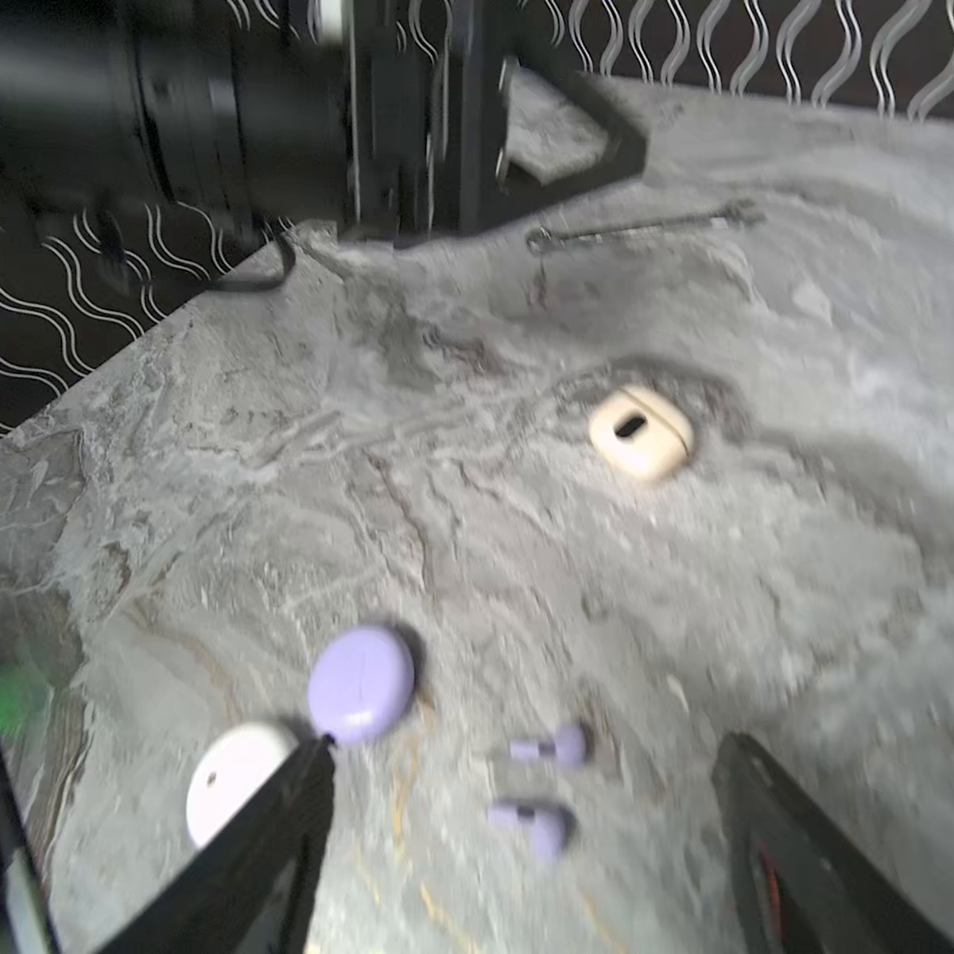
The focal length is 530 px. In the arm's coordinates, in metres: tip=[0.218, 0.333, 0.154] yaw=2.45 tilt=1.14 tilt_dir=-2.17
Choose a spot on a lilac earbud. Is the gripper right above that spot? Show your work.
Lilac earbud: at (565, 746)
Spot straight below the gripper: (595, 844)
Gap right in the picture ≈ -0.009 m
Gap up in the picture ≈ 0.031 m
Picture right, in the arm's axes = (cos(yaw), sin(yaw)) = (cos(2.45), sin(2.45)) = (-0.770, 0.638)
Picture up, in the arm's axes = (-sin(yaw), cos(yaw)) = (-0.638, -0.770)
Move = gap right × picture right + gap up × picture up = -0.009 × (-0.770, 0.638) + 0.031 × (-0.638, -0.770) = (-0.013, -0.030) m
New position = tip + move = (0.218, 0.333) + (-0.013, -0.030) = (0.205, 0.303) m
Distance to move = √((-0.013)² + (-0.030)²) = 0.033 m
Lined up (within 0.02 m)? 0.033 ≥ 0.02, so no
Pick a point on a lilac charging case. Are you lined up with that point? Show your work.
Lilac charging case: at (364, 670)
Spot straight below the gripper: (595, 844)
Gap right in the picture ≈ -0.099 m
Gap up in the picture ≈ 0.063 m
Picture right, in the arm's axes = (cos(yaw), sin(yaw)) = (cos(2.45), sin(2.45)) = (-0.770, 0.638)
Picture up, in the arm's axes = (-sin(yaw), cos(yaw)) = (-0.638, -0.770)
Move = gap right × picture right + gap up × picture up = -0.099 × (-0.770, 0.638) + 0.063 × (-0.638, -0.770) = (0.036, -0.112) m
New position = tip + move = (0.218, 0.333) + (0.036, -0.112) = (0.254, 0.221) m
Distance to move = √(0.036² + (-0.112)²) = 0.118 m
Lined up (within 0.02 m)? 0.118 ≥ 0.02, so no
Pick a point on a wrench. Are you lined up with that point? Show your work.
Wrench: at (740, 213)
Spot straight below the gripper: (595, 844)
Gap right in the picture ≈ 0.143 m
Gap up in the picture ≈ 0.370 m
Picture right, in the arm's axes = (cos(yaw), sin(yaw)) = (cos(2.45), sin(2.45)) = (-0.770, 0.638)
Picture up, in the arm's axes = (-sin(yaw), cos(yaw)) = (-0.638, -0.770)
Move = gap right × picture right + gap up × picture up = 0.143 × (-0.770, 0.638) + 0.370 × (-0.638, -0.770) = (-0.346, -0.194) m
New position = tip + move = (0.218, 0.333) + (-0.346, -0.194) = (-0.128, 0.139) m
Distance to move = √((-0.346)² + (-0.194)²) = 0.397 m
Lined up (within 0.02 m)? 0.397 ≥ 0.02, so no
